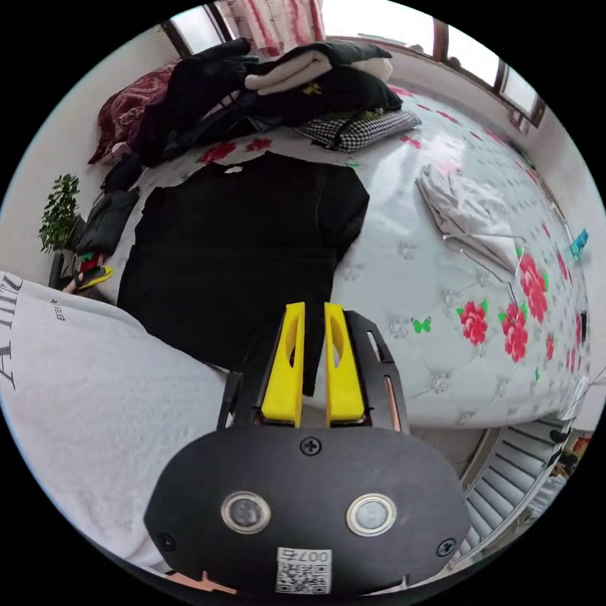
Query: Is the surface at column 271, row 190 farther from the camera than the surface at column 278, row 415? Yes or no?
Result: yes
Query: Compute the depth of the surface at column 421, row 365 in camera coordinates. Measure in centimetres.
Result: 26.5
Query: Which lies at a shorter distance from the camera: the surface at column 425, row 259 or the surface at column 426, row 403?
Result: surface at column 426, row 403
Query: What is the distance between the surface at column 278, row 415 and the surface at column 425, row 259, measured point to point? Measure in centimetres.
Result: 37.2
